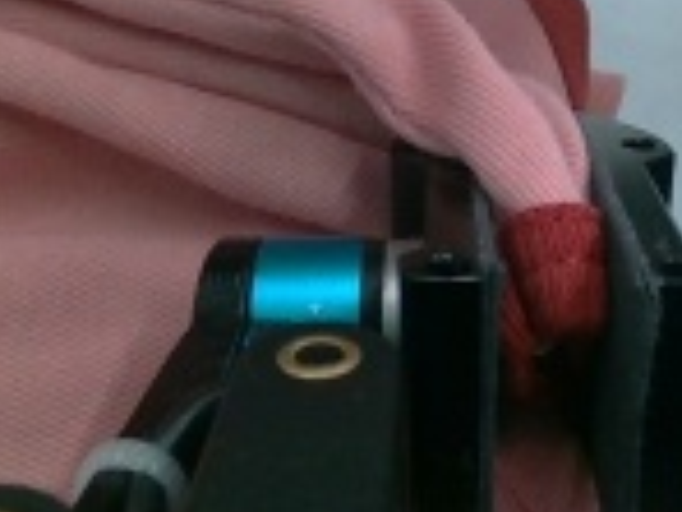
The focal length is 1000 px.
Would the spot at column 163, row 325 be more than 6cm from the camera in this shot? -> Yep.
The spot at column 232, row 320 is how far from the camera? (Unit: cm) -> 8.7cm.
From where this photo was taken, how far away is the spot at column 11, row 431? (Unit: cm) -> 11.8cm.
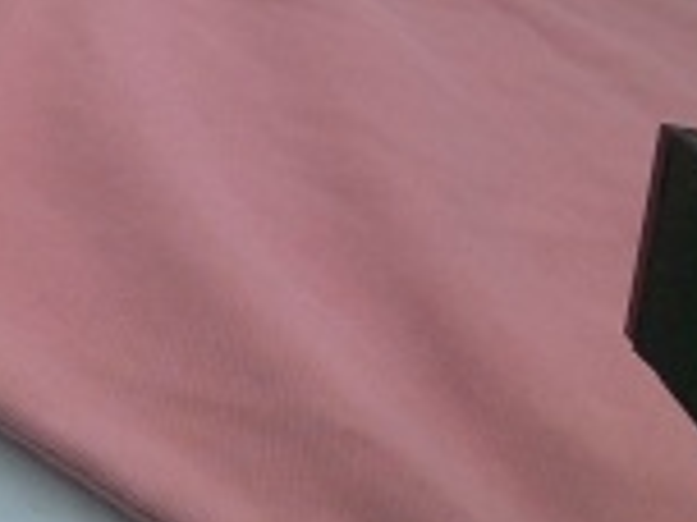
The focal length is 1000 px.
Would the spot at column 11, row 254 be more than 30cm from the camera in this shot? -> Nope.
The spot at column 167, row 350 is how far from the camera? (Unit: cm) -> 14.7cm.
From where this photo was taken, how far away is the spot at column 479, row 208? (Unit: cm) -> 19.0cm.
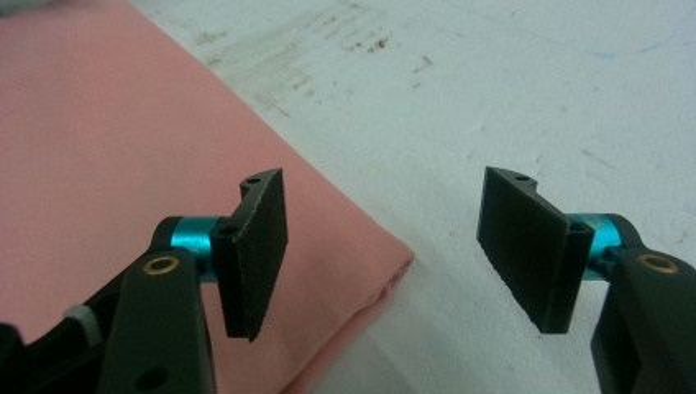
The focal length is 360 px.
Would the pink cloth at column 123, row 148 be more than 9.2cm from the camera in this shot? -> Yep.
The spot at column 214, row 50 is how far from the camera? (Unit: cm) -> 22.6cm.
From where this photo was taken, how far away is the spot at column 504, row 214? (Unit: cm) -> 8.9cm.
